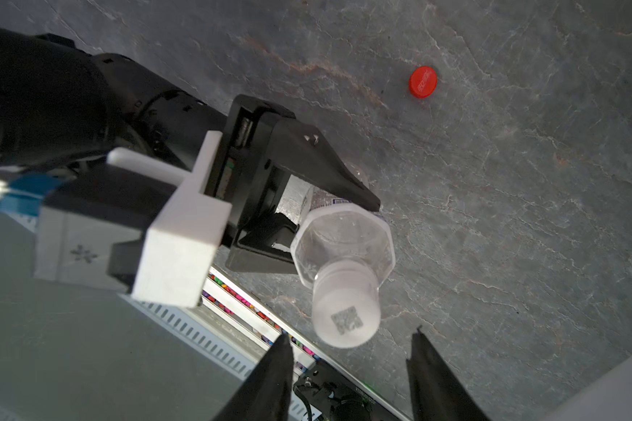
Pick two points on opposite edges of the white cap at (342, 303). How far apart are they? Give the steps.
Physical span ≈ 2.8 cm
Edge pixels: (312, 303), (379, 303)
Span in the image = 379 - 312 = 67 px
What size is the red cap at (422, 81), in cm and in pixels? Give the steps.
Physical span ≈ 3.0 cm
Edge pixels: (409, 81), (436, 81)
Span in the image = 436 - 409 = 27 px
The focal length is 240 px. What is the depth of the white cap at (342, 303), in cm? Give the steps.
Distance from the camera = focal length · physical span / span in the image = 240 · 2.8 / 67 = 10.0 cm
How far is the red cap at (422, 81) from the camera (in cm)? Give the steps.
Distance from the camera = focal length · physical span / span in the image = 240 · 3.0 / 27 = 26.7 cm
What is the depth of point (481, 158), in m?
0.295
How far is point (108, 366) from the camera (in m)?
0.390
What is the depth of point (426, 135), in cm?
29.0
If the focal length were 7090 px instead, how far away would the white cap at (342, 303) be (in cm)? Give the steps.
Distance from the camera = focal length · physical span / span in the image = 7090 · 2.8 / 67 = 296.3 cm
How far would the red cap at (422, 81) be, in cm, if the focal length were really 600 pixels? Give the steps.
Distance from the camera = focal length · physical span / span in the image = 600 · 3.0 / 27 = 66.7 cm
